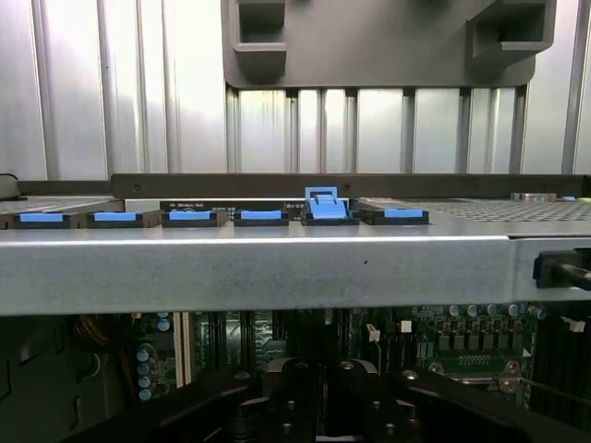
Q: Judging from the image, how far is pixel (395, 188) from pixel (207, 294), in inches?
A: Approximately 7.2 inches
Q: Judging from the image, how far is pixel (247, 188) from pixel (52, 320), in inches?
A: Approximately 5.0 inches
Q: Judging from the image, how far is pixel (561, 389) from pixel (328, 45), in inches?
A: Approximately 11.5 inches
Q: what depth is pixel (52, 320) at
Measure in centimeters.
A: Approximately 16.3 centimeters
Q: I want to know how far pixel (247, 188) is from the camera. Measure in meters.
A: Approximately 0.234 meters
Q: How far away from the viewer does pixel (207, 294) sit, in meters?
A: Approximately 0.083 meters
